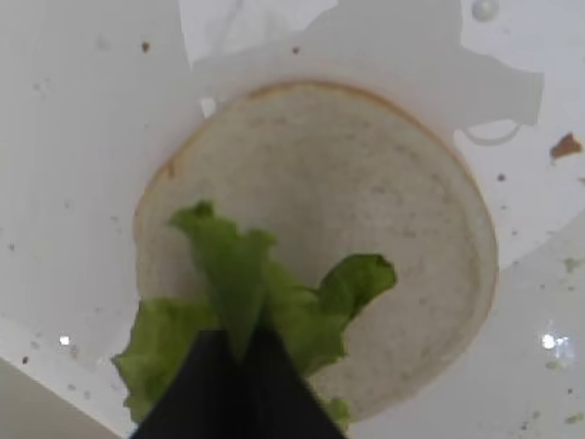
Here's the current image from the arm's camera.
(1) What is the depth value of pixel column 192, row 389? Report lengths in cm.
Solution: 9.5
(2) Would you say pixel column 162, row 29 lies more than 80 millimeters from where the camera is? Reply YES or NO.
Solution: YES
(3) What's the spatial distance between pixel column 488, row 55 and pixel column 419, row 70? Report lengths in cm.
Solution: 1.6
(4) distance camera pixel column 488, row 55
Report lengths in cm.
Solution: 17.2
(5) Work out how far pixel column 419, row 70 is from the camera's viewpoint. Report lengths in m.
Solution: 0.175
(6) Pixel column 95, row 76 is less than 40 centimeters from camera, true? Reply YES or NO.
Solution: YES
